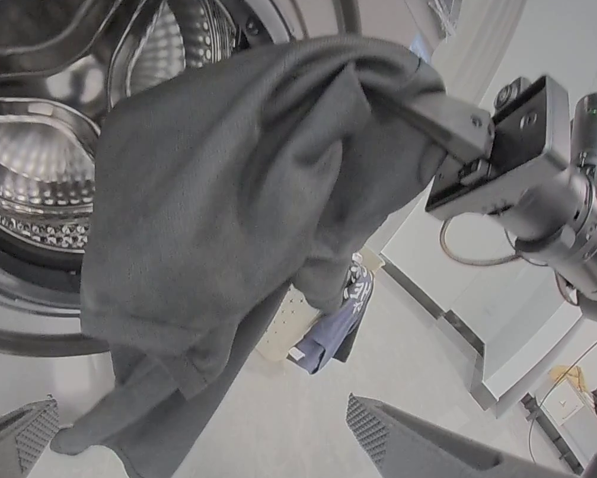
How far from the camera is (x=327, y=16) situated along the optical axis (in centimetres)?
25.3

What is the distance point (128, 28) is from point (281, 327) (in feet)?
2.435

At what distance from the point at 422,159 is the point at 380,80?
50 mm

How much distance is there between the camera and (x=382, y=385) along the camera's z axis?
114.9 centimetres

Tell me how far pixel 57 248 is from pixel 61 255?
1.1 centimetres

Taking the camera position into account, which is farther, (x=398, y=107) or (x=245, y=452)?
(x=245, y=452)

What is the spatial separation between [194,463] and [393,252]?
2.211m

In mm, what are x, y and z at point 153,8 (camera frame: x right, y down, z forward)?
(-199, -369, 378)

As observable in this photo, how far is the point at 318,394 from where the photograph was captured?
0.876 metres

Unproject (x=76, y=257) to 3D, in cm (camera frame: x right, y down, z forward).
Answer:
(-23.9, 2.0, 27.7)

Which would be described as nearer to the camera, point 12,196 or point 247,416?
point 12,196

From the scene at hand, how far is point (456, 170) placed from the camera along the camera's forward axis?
18.7 centimetres

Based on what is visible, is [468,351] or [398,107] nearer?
[398,107]

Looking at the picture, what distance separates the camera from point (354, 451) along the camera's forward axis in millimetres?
771

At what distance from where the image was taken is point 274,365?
86.9 centimetres

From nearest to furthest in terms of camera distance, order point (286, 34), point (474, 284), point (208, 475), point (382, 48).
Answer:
point (382, 48), point (286, 34), point (208, 475), point (474, 284)

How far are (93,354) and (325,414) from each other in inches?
28.15

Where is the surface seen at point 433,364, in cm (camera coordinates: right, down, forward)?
(78.4, 67.8, 168.1)

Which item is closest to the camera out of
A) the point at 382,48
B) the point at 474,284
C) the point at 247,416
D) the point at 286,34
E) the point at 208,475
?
the point at 382,48

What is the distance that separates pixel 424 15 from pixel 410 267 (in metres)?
2.260

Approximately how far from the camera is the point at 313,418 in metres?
0.777

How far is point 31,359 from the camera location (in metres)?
0.236

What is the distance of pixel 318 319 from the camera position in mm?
730
